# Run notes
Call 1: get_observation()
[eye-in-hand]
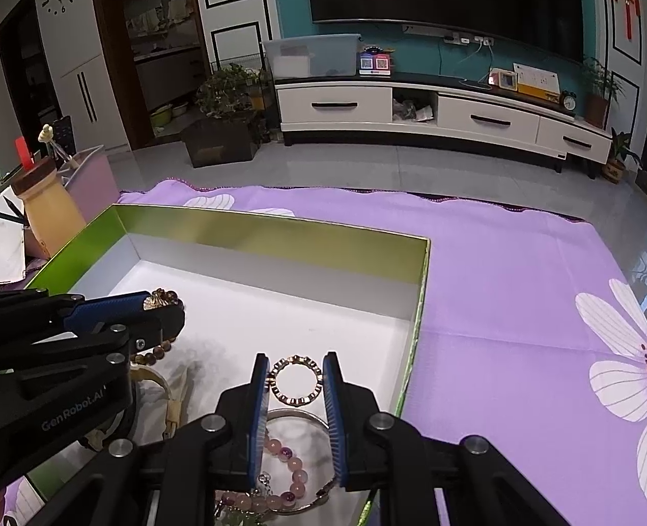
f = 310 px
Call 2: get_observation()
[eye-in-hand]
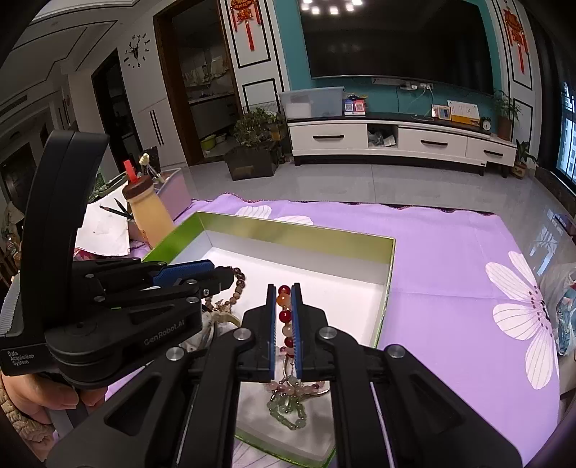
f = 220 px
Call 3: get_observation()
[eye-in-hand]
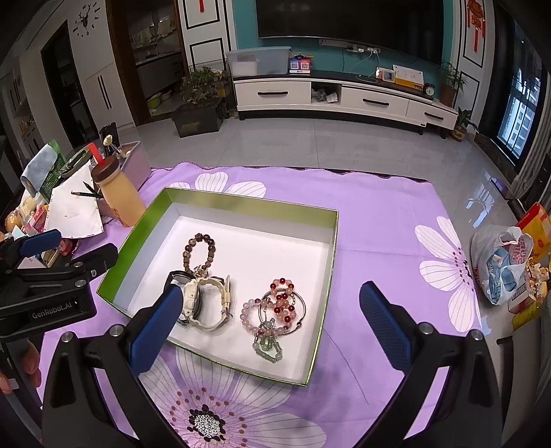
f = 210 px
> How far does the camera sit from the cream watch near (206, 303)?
10.4 inches
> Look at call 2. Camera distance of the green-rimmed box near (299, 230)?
9.7 inches
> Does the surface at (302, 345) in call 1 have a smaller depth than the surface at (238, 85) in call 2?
yes
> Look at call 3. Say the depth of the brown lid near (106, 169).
10.8 inches
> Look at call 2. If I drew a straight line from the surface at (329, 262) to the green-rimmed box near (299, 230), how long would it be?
2.1 inches
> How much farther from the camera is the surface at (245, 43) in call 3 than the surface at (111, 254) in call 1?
42.6 inches
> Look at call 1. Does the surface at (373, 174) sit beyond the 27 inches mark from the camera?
yes
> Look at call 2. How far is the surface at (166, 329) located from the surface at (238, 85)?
86.6 inches
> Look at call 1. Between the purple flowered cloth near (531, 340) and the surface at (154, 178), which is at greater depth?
the surface at (154, 178)
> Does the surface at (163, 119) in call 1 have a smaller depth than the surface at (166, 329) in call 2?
no
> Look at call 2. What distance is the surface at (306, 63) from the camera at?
57.3 inches
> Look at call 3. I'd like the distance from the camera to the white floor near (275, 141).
55.2 inches
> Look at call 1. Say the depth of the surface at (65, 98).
71.4 inches
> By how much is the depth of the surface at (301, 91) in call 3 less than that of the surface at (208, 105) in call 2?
53.2 inches
